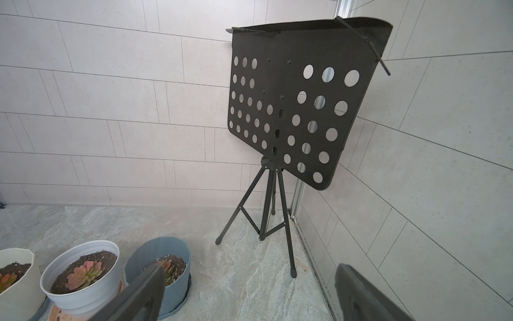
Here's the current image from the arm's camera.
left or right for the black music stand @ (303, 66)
right
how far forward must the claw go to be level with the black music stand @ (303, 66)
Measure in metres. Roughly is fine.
0.34
